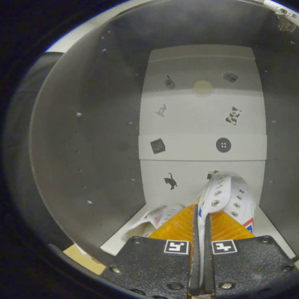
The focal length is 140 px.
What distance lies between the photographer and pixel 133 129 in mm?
357

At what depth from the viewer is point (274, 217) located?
0.551ft

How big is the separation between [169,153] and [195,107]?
0.498 ft

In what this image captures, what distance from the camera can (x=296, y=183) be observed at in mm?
116

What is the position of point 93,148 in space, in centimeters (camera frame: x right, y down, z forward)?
(-10.4, -0.4, 23.6)

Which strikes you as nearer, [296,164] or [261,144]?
[296,164]

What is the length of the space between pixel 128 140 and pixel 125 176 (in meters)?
0.097

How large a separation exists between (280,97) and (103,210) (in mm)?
450

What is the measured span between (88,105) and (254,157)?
38.4cm

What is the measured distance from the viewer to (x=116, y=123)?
291mm

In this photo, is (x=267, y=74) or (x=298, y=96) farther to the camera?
(x=267, y=74)

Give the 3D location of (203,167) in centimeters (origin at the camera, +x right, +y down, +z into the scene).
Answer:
(13.2, 5.2, 31.4)

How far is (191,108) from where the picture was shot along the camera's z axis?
326mm

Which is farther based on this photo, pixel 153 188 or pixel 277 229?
pixel 153 188

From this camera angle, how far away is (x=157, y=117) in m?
0.361

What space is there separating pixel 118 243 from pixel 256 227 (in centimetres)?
31.7

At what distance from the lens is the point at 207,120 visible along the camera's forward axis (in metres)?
0.308

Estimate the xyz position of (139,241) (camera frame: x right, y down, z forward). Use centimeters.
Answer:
(-1.3, 6.4, 6.7)

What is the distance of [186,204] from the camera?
0.339 meters

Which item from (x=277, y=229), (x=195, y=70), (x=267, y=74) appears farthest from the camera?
(x=195, y=70)

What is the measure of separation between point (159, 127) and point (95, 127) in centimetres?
17.9

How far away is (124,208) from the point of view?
302mm

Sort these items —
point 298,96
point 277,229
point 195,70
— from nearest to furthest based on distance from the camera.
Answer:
1. point 298,96
2. point 277,229
3. point 195,70
